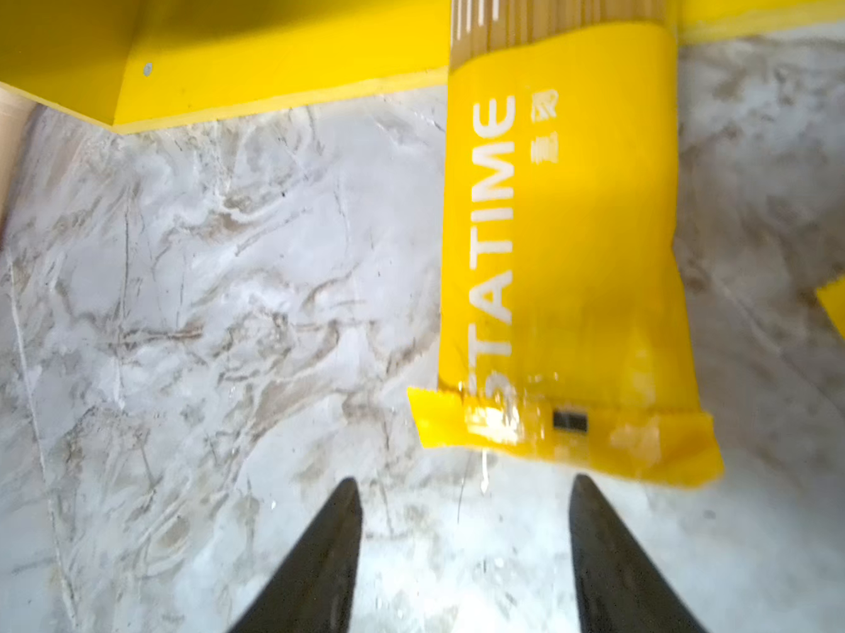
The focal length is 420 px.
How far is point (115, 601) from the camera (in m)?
0.234
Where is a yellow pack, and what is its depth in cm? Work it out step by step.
Position in the image: (569, 380)
Endpoints: (523, 47), (569, 462)
Span in pixels = sqrt((569 - 523)**2 + (462 - 47)**2) = 418 px
Actual span ~ 12.1 cm
Depth = focal length * actual span / span in pixels = 420 * 12.1 / 418 = 12.2 cm
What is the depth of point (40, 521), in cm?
27.8
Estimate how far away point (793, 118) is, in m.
0.135
